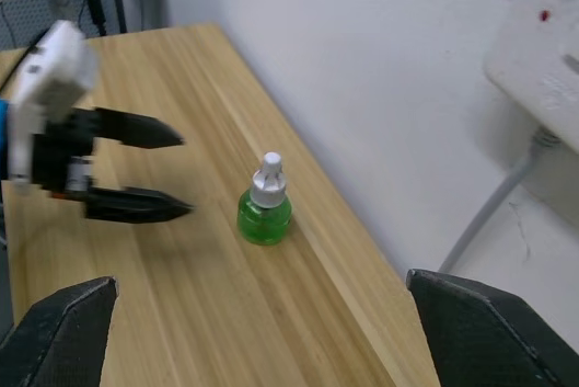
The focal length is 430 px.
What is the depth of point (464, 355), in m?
0.081
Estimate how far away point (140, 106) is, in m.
0.496
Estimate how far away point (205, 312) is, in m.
0.337
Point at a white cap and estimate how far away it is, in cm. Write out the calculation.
Position in the image: (268, 188)
Opposite edges: (266, 208), (271, 153)
Size in the image = √((271 − 266)² + (208 − 153)²) = 55 px
Real size ≈ 4.5 cm
Depth = focal length × real size ÷ size in the image = 430 × 4.5 ÷ 55 = 35.2 cm
